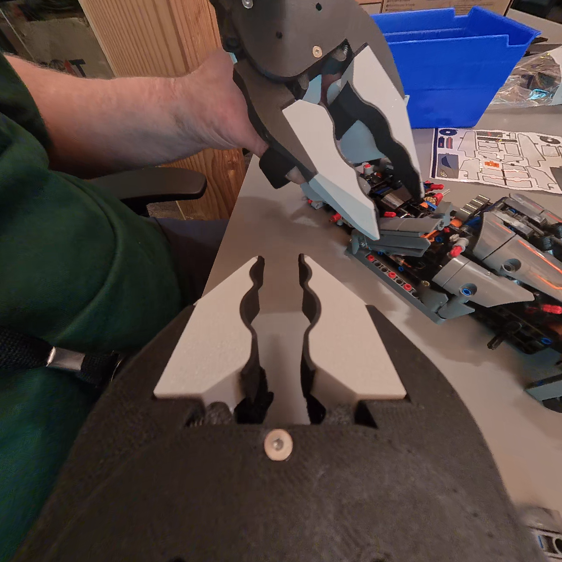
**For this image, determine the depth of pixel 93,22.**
Around 403mm

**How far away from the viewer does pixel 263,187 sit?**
Around 312mm

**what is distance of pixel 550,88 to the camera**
Around 355mm

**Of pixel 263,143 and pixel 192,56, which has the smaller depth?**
Pixel 263,143

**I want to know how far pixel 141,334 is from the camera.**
Around 177mm

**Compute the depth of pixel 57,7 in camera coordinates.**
Around 1680mm

